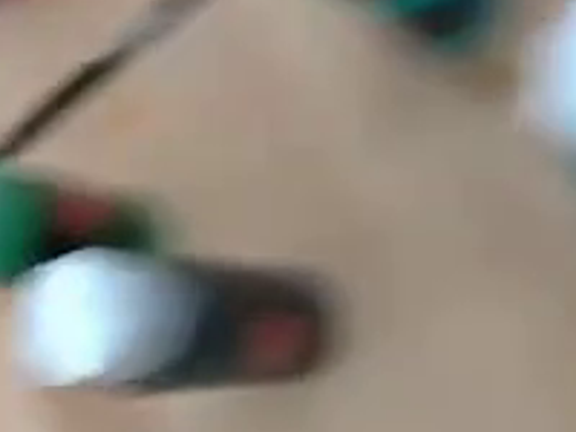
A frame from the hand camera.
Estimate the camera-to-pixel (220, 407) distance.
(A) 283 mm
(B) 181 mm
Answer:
(A) 283 mm
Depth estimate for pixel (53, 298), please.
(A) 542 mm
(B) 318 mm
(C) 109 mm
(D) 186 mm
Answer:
(D) 186 mm
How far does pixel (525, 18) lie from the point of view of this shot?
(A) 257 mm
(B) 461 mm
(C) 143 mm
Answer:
(A) 257 mm
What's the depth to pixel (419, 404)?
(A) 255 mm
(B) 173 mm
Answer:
(A) 255 mm
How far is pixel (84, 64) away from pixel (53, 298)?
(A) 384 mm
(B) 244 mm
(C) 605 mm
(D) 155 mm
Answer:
(D) 155 mm
